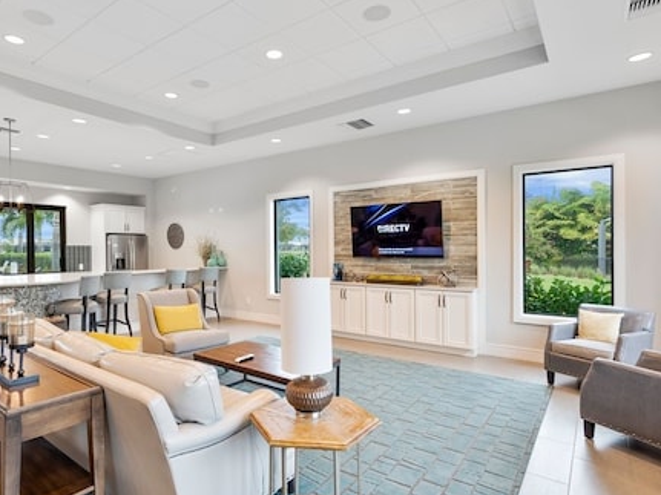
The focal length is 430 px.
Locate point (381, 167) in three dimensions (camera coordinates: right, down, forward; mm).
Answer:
(723, -1186, 6447)

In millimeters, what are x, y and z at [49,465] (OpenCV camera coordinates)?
(-1400, 1084, 2006)

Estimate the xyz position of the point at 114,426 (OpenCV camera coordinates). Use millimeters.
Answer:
(-999, 826, 1881)

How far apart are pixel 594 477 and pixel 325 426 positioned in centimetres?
196

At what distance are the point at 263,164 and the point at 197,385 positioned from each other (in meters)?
6.34

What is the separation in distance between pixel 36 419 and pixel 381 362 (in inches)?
157

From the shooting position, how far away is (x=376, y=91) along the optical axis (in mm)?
5018

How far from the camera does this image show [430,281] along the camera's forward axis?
601 cm

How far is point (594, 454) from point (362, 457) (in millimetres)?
1553

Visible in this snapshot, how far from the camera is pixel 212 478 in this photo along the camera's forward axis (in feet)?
6.08

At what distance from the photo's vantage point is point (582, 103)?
5031mm

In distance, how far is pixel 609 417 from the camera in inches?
122

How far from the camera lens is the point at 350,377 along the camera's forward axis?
4.52 meters

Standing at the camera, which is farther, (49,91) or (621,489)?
(49,91)

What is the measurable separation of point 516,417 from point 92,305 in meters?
5.48

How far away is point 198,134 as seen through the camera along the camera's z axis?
644 cm

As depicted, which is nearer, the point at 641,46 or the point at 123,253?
the point at 641,46

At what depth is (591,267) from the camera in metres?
5.09

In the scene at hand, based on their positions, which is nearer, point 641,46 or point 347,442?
point 347,442

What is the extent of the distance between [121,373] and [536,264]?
487 centimetres

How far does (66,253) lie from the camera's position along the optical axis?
353 inches

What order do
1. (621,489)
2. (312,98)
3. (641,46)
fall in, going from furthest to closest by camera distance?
(312,98) → (641,46) → (621,489)

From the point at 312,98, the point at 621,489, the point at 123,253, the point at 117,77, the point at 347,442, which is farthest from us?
the point at 123,253
